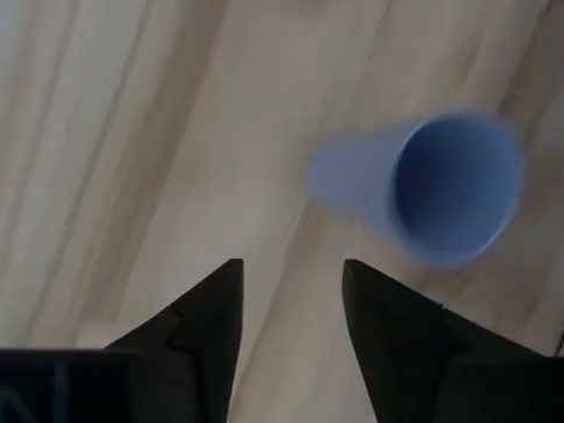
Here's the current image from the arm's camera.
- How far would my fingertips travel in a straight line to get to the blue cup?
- 189 millimeters
